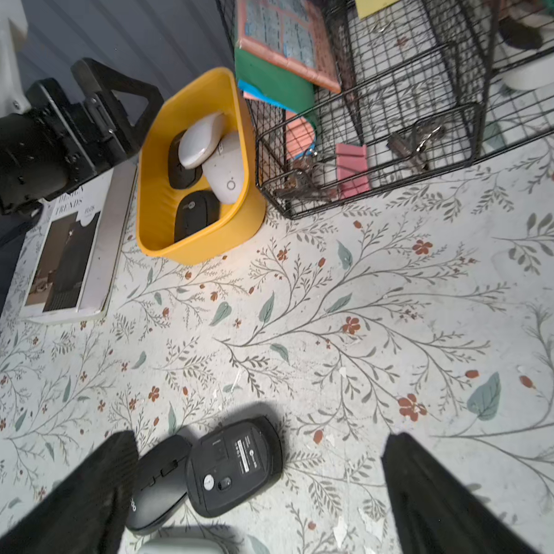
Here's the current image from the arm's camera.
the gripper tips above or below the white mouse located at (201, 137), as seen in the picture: below
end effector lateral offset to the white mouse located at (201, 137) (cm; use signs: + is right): -8
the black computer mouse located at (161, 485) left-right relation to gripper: left
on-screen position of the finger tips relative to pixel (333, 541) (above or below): above
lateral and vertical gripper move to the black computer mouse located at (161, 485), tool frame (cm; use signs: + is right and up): [-10, -22]
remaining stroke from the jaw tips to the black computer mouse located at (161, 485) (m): 0.12
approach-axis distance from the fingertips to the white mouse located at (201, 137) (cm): 37
